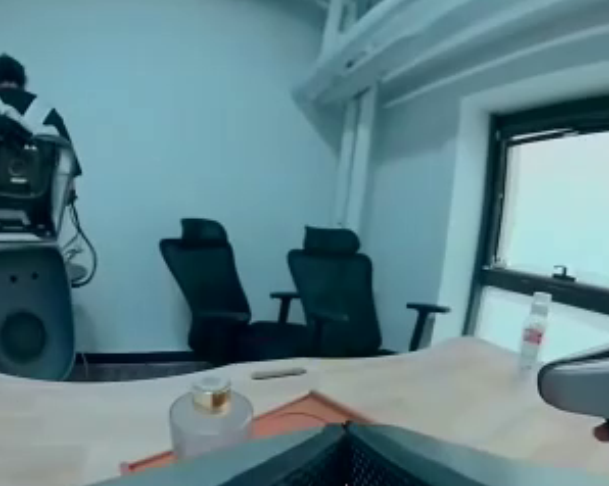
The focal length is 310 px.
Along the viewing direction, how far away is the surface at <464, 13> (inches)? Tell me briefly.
From where the picture was taken, the surface at <464, 13> is about 41.3 in away.
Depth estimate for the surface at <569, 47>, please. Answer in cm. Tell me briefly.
Relative to the camera, the surface at <569, 47> sits at a depth of 89.6 cm.
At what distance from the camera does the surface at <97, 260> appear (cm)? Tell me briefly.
In this image, the depth of the surface at <97, 260> is roughly 178.2 cm.
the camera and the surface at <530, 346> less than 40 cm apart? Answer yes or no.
no
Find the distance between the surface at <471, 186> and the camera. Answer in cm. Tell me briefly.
In this image, the depth of the surface at <471, 186> is roughly 147.0 cm.
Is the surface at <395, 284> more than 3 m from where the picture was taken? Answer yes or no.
no
